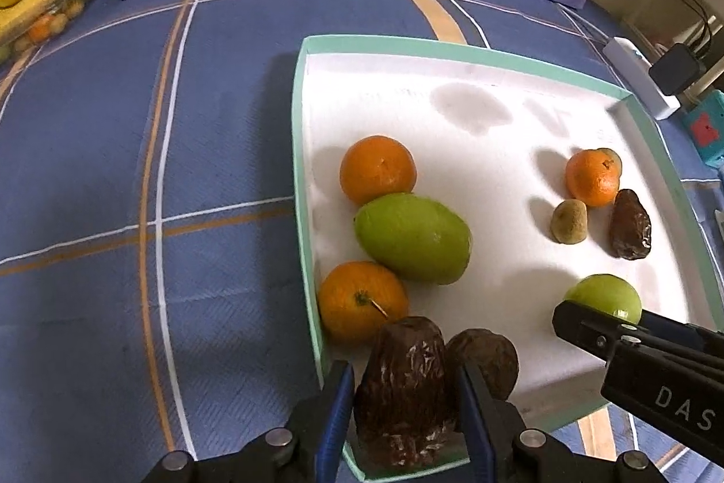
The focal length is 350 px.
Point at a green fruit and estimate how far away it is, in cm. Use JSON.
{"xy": [412, 234], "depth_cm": 13.6}
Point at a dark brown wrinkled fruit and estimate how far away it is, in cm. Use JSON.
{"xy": [630, 224], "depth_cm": 18.6}
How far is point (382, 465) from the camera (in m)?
0.100
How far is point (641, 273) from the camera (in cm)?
20.9
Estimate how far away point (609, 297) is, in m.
0.152
